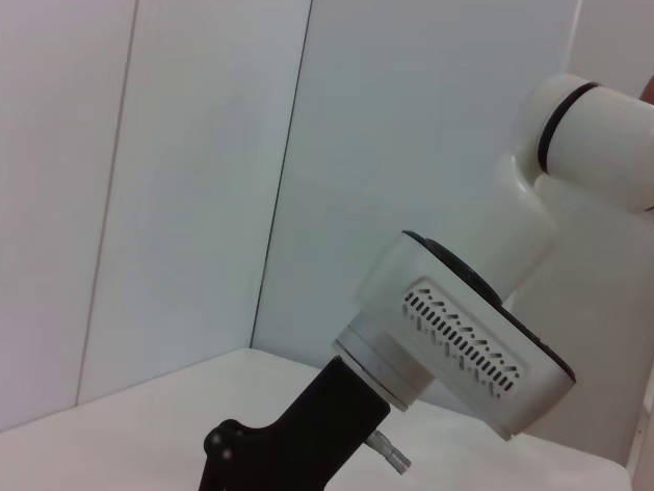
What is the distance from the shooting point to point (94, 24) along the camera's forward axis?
24.06 inches

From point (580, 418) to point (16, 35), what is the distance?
1751 millimetres

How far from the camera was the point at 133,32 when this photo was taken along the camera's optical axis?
665 millimetres

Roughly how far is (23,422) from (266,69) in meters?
0.573

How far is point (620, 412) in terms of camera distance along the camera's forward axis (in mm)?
1799

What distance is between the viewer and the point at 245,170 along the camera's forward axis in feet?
3.076

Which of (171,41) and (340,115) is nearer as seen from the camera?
(171,41)

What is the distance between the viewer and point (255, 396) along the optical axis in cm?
84.0

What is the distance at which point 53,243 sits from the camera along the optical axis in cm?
61.8

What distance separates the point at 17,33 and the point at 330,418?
0.413m

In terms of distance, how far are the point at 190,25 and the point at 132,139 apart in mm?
163

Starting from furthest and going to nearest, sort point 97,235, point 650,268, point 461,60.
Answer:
point 650,268, point 461,60, point 97,235

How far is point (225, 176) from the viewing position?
88.8 cm

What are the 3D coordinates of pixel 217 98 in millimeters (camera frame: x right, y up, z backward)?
(-143, 193, -831)

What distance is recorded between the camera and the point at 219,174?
2.861 feet

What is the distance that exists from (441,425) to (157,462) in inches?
16.13

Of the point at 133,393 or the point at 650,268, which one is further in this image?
the point at 650,268

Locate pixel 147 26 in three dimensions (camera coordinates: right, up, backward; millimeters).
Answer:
(-192, 234, -681)

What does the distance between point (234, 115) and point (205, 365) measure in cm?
36.2

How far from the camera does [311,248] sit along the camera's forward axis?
1038mm

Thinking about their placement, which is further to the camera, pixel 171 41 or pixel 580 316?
pixel 580 316

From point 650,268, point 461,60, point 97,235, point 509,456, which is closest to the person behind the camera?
point 97,235

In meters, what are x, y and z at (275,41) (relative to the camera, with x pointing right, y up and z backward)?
(-0.077, 0.303, -0.942)
